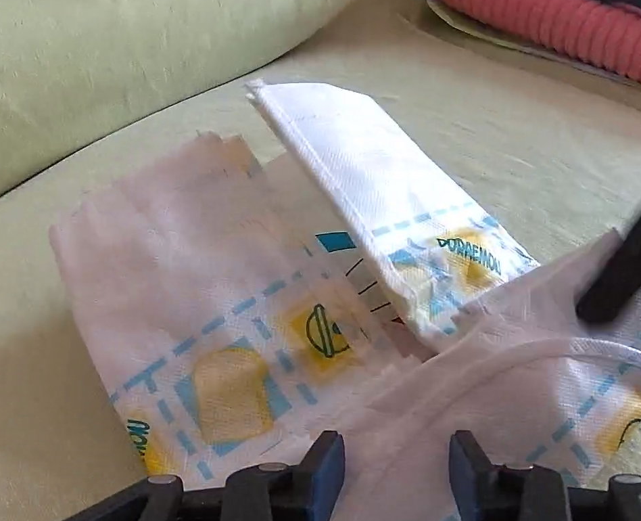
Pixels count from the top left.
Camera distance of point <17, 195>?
approximately 38.6 centimeters
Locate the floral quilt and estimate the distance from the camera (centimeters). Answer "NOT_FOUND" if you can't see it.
NOT_FOUND
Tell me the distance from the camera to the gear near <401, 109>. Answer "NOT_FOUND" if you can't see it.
NOT_FOUND
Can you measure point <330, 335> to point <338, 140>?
approximately 8.9 centimeters
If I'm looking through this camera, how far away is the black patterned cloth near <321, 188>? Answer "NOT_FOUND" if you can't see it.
NOT_FOUND
